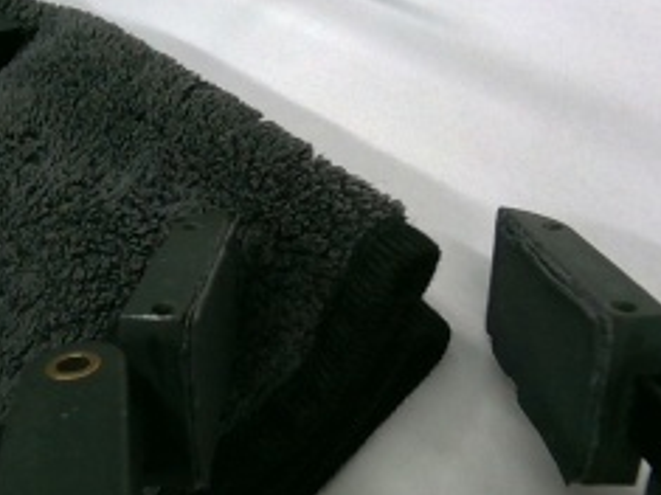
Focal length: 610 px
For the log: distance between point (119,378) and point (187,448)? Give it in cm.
1.3 cm
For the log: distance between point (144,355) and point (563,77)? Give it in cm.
10.8 cm
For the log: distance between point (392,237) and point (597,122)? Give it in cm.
6.6 cm
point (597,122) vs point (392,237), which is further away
point (597,122)
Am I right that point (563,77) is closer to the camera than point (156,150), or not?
nope
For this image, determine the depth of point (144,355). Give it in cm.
6.8 cm
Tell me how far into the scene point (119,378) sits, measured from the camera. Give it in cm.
6.4 cm
